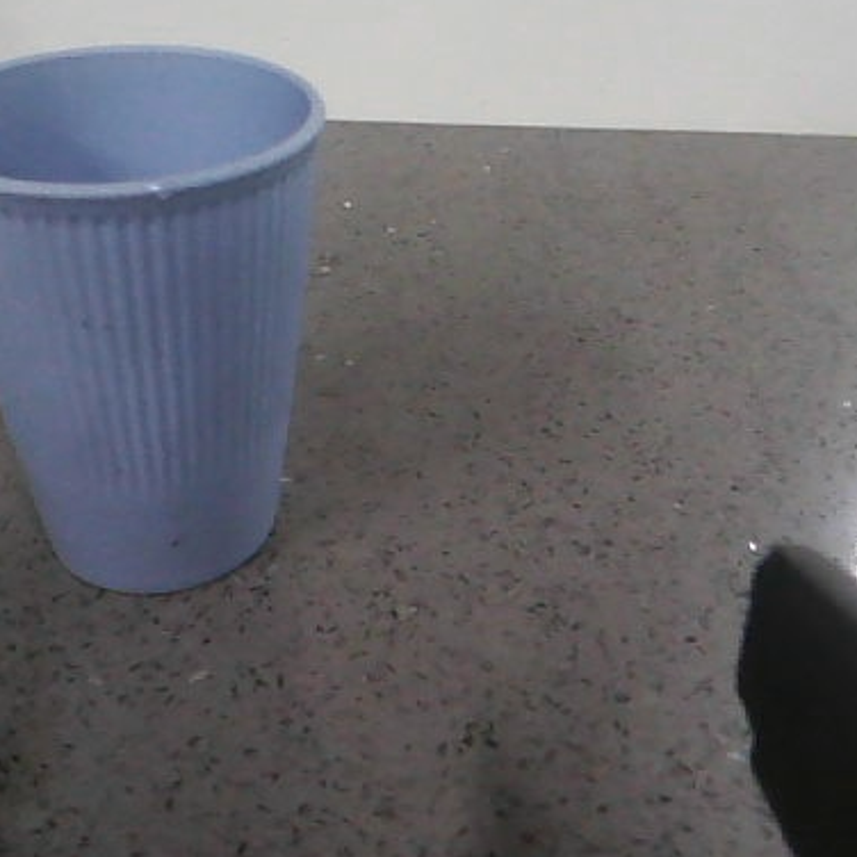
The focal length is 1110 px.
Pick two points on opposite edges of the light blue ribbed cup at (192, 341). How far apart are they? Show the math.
Real size ≈ 12.2 cm
Edge pixels: (85, 48), (264, 539)
Size in pixels = √((264 − 85)² + (539 − 48)²) = 523 px
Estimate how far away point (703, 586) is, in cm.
26.4
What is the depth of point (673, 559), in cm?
27.2
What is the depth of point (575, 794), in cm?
21.7
